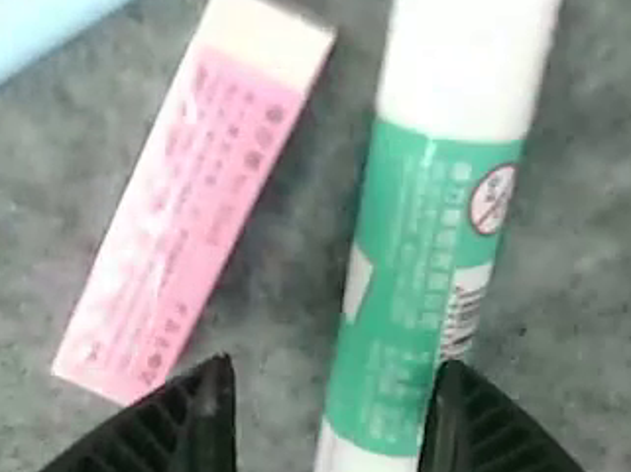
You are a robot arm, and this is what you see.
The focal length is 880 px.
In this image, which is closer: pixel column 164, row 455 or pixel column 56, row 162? Pixel column 164, row 455.
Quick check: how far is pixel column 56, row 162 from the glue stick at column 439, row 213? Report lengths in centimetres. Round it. About 6 cm.
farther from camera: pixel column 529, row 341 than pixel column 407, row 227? Yes.
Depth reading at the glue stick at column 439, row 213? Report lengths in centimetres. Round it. About 12 cm.
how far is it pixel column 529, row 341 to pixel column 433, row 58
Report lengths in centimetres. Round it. About 5 cm.
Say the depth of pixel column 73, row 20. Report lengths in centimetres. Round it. About 11 cm.
